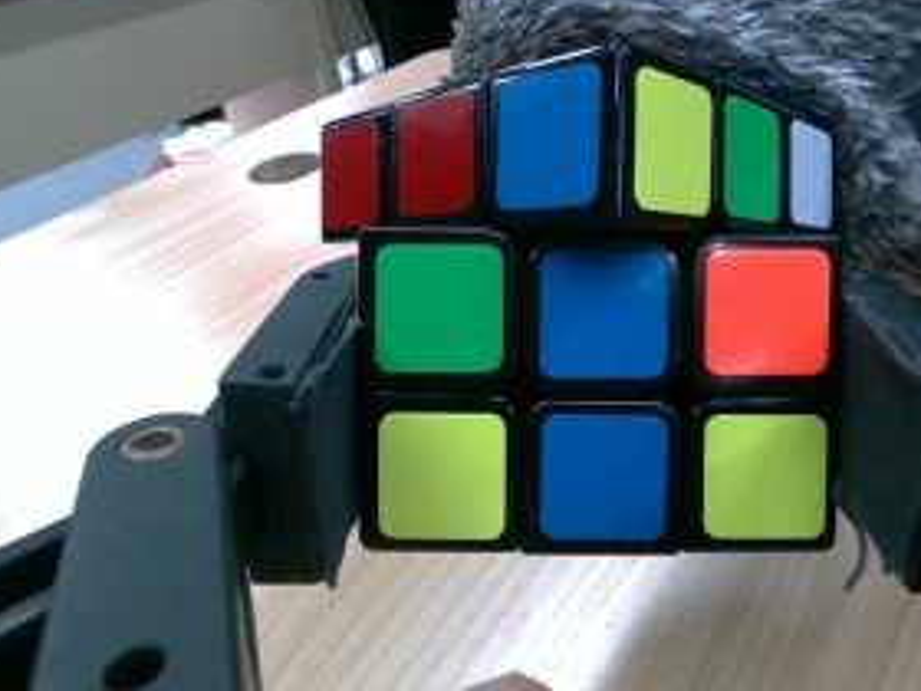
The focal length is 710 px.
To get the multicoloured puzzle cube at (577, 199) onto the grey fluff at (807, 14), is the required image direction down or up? up
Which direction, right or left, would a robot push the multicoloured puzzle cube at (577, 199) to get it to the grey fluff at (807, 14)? right
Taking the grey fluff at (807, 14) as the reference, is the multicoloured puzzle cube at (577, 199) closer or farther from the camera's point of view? closer
